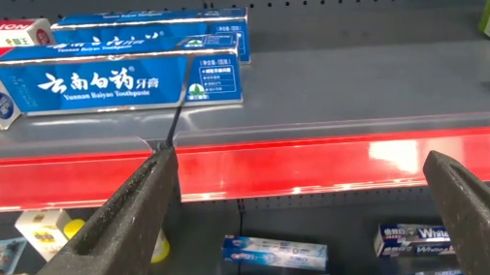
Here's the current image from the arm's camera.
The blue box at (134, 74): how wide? About 5.3 cm.
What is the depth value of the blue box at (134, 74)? About 24.2 cm.
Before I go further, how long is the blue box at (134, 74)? About 18.2 cm.
